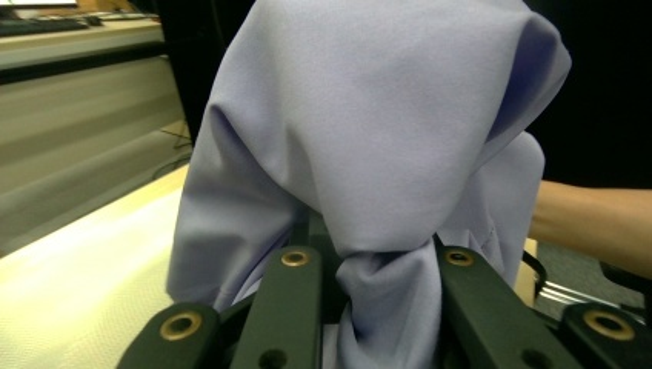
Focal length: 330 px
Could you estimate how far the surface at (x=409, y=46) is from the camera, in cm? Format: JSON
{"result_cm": 7.3}
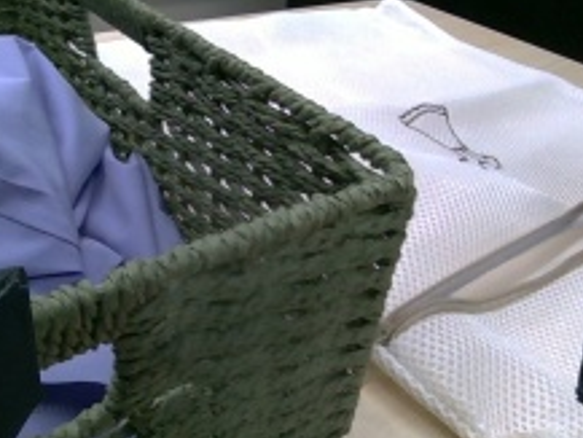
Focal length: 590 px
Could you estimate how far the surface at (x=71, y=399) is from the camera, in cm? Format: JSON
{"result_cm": 19.5}
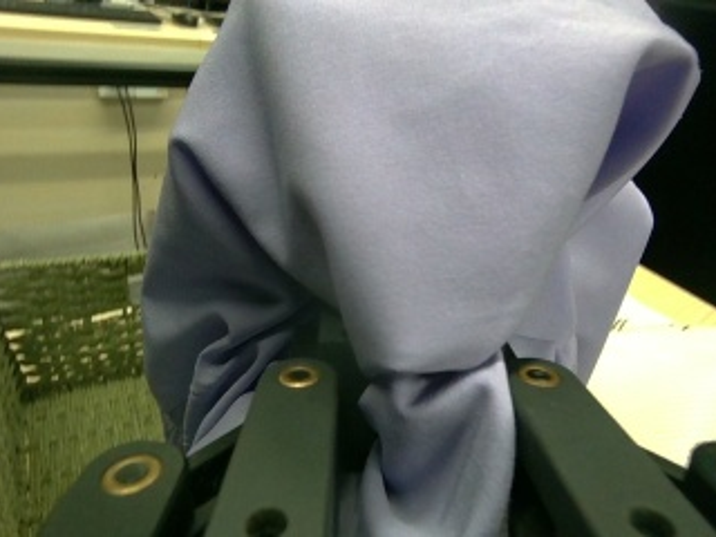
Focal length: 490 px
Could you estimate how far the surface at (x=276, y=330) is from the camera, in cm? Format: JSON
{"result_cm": 10.3}
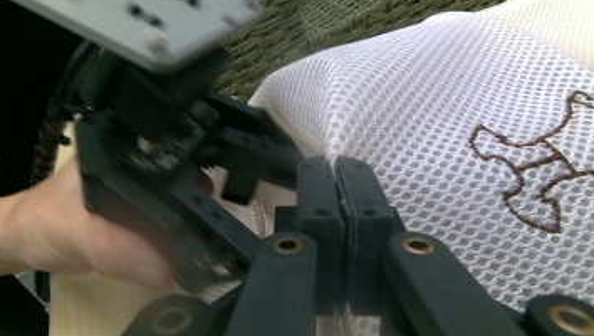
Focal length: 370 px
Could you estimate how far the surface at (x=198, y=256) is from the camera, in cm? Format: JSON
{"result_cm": 13.9}
